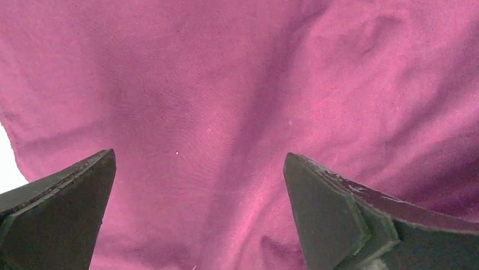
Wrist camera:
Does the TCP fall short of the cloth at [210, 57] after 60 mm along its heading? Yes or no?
Yes

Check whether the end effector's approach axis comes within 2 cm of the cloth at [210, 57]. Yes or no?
No

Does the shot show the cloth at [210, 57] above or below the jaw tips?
Above

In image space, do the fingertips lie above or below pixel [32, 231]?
Above

